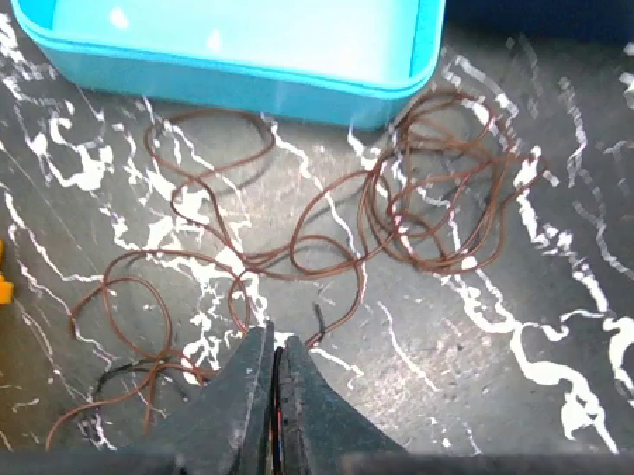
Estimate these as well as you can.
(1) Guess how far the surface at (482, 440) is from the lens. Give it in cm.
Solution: 31.2 centimeters.
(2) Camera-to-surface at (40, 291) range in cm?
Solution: 29.5 centimeters.
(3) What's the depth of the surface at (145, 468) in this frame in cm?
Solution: 3.2 centimeters.
